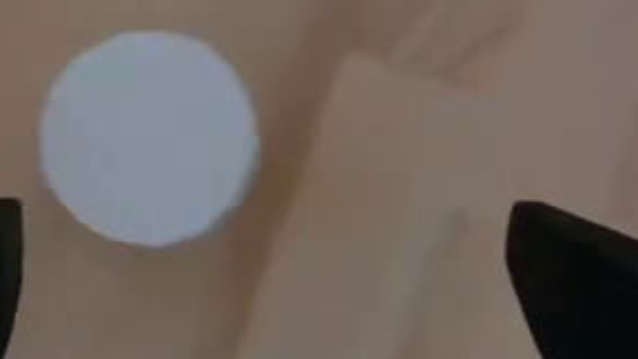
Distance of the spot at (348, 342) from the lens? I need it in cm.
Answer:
22.7cm
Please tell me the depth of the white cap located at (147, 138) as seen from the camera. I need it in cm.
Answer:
14.4cm
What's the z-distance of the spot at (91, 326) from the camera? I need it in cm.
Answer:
21.2cm
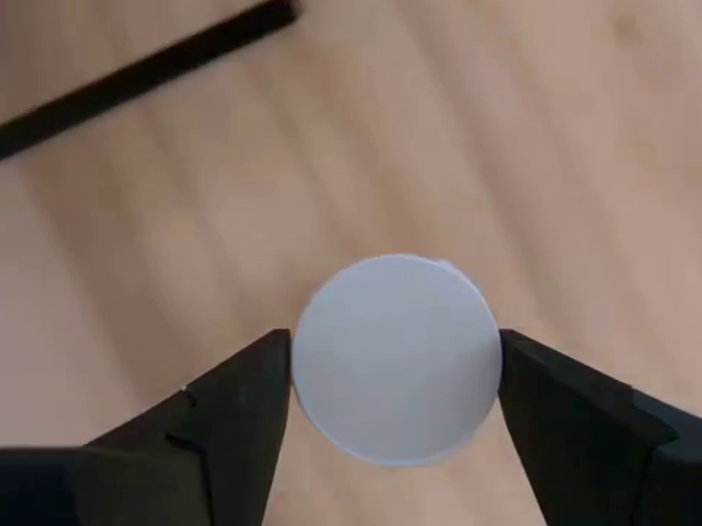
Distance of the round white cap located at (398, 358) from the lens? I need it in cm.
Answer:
9.9cm
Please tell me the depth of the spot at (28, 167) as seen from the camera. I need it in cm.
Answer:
17.0cm
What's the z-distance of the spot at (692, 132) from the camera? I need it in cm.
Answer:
16.6cm
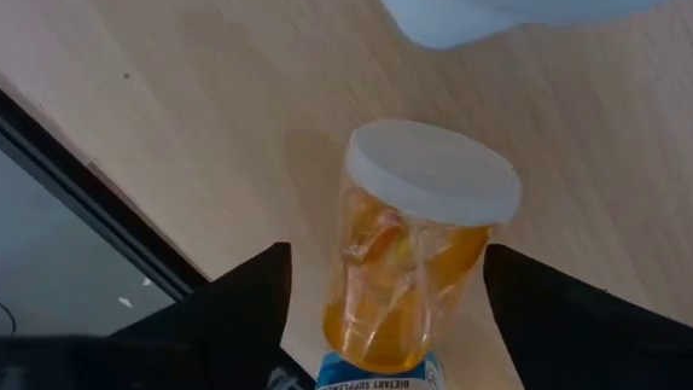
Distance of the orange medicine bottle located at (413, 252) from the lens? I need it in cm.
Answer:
9.8cm
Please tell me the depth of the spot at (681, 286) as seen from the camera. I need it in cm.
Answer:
13.1cm
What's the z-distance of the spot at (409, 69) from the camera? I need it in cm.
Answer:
11.5cm
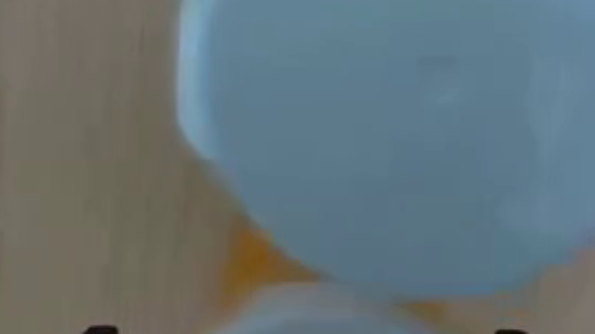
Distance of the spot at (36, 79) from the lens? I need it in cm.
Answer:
14.2cm
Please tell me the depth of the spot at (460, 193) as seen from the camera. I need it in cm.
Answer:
5.9cm
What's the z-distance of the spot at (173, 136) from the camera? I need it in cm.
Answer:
14.4cm
